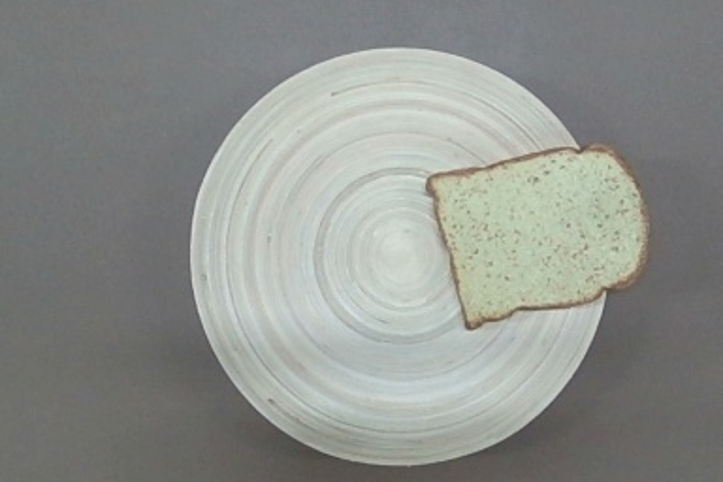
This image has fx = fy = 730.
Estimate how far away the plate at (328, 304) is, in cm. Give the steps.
Actual span ~ 29.9 cm
Edges: (357, 54), (425, 463)
Apparent span = sqrt((425 - 357)**2 + (463 - 54)**2) = 415 px
Depth = focal length * actual span / apparent span = 730 * 29.9 / 415 = 52.6 cm
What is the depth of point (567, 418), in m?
0.57
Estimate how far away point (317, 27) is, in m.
0.54
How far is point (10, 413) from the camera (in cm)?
55.9
